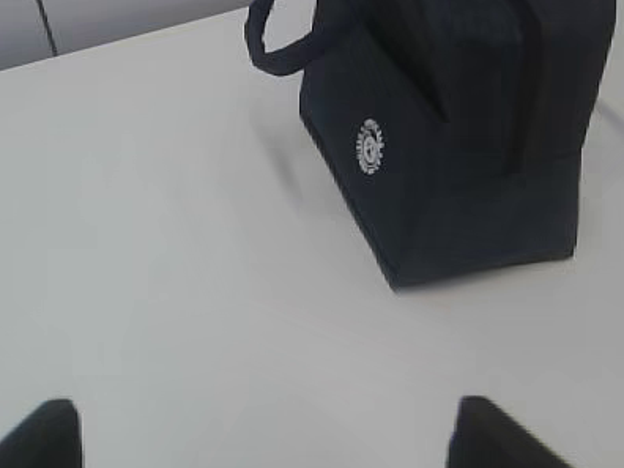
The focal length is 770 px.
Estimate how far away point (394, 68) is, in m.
0.37
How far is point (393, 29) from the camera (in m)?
0.37
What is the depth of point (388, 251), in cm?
42.6
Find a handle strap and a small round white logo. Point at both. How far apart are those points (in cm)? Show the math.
Handle strap: pixel (282, 62), depth ≈ 42.7 cm
Small round white logo: pixel (369, 139), depth ≈ 42.1 cm
Difference in the image plane ≈ 6.4 cm
Depth difference = 42.7 - 42.1 = 0.6 cm
Total distance = sqrt(difference in the image plane^2 + depth difference^2) = sqrt(6.4^2 + 0.6^2) = 6.4 cm
